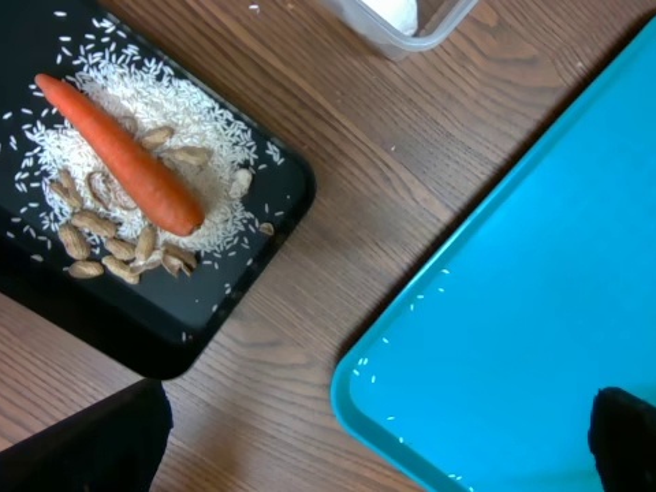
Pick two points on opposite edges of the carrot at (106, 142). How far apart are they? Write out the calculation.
True span ≈ 13.8 cm
Endpoints: (39, 75), (194, 230)
Apparent span = √((194 − 39)² + (230 − 75)²) = 219 px
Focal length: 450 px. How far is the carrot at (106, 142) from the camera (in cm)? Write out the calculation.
Depth = focal length × true span ÷ apparent span = 450 × 13.8 ÷ 219 = 28.4 cm
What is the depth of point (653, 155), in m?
0.334
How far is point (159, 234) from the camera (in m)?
0.311
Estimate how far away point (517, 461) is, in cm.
38.1
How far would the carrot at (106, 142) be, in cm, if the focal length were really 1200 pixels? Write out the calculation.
Depth = focal length × true span ÷ apparent span = 1200 × 13.8 ÷ 219 = 75.6 cm
